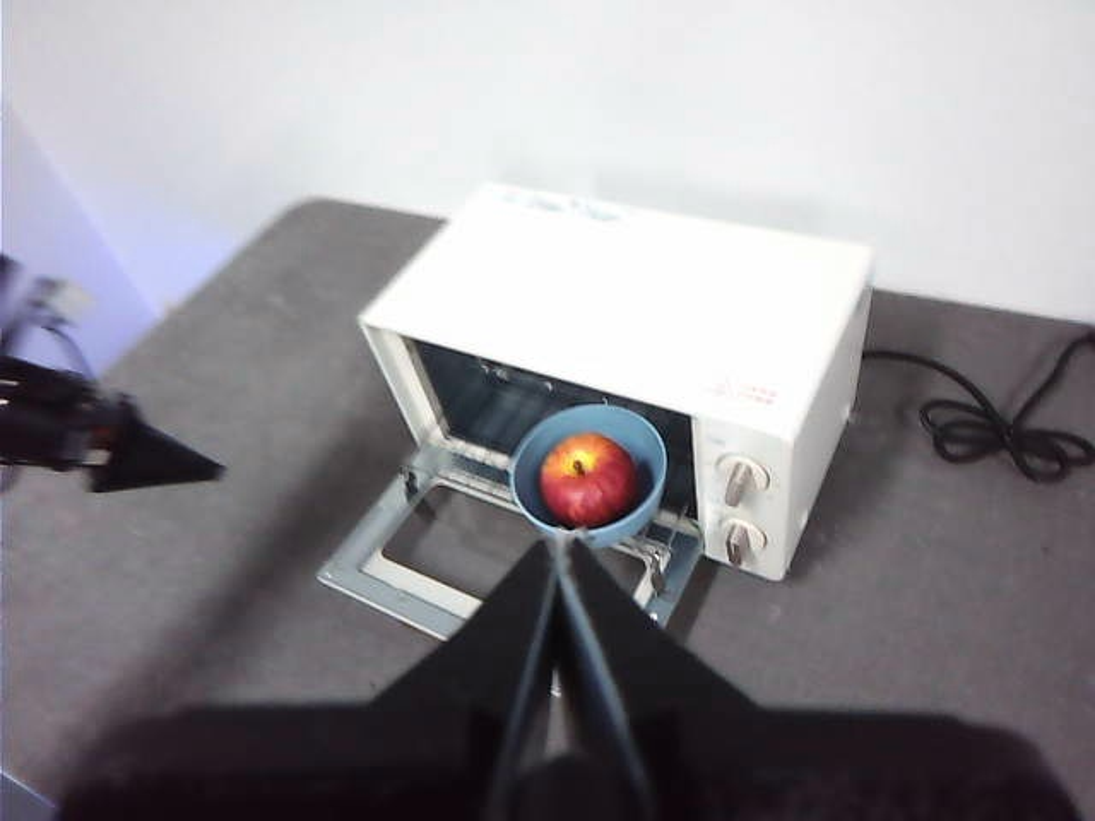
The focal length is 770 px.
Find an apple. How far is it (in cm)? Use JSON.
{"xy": [589, 476], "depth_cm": 55.7}
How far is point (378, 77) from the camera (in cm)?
92.0
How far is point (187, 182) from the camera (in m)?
1.227
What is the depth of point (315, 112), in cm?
100.6
